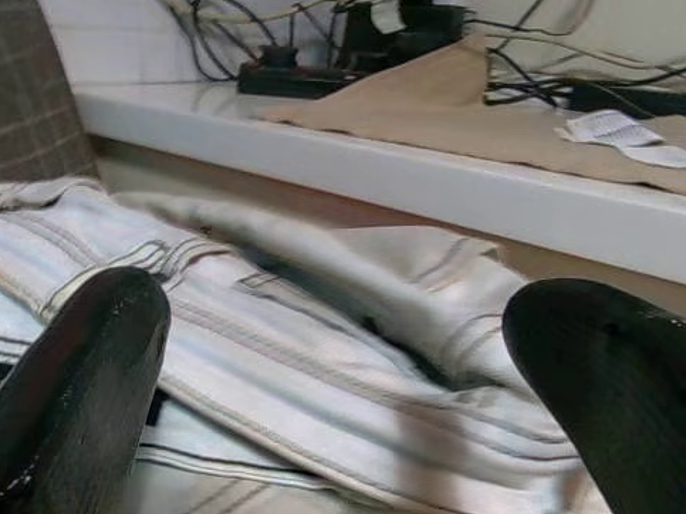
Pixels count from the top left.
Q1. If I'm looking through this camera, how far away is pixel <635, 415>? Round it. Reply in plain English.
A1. The depth is 0.08m.

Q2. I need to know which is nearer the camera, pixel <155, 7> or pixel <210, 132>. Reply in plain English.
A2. That's pixel <210, 132>.

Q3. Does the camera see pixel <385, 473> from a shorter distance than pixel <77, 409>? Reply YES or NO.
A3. NO

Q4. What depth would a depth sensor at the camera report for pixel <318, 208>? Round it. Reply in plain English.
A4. I'd say 0.44m.

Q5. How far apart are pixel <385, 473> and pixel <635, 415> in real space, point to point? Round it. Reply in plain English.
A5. About 0.08m.

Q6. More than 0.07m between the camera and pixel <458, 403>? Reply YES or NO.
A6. YES

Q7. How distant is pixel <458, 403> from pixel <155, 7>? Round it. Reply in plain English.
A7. 0.62m or so.

